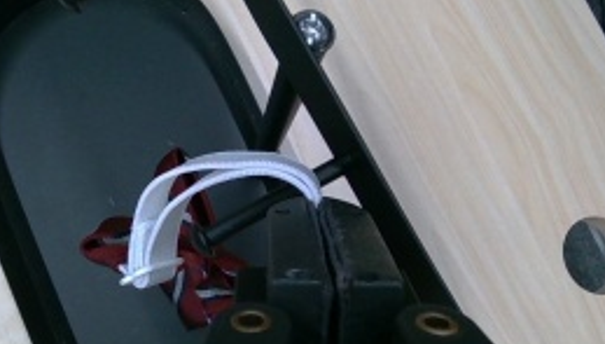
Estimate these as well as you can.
quick q: the spot at pixel 580,146 under 20 centimetres from the cam?
no
quick q: the spot at pixel 302,312 under 4 centimetres from the cam?
no
quick q: the spot at pixel 241,139 under 20 centimetres from the cam?
no
quick q: the spot at pixel 96,40 under 54 centimetres from the cam?
yes
quick q: the spot at pixel 589,253 under 23 centimetres from the cam?
no
quick q: the spot at pixel 50,57 under 60 centimetres from the cam?
yes
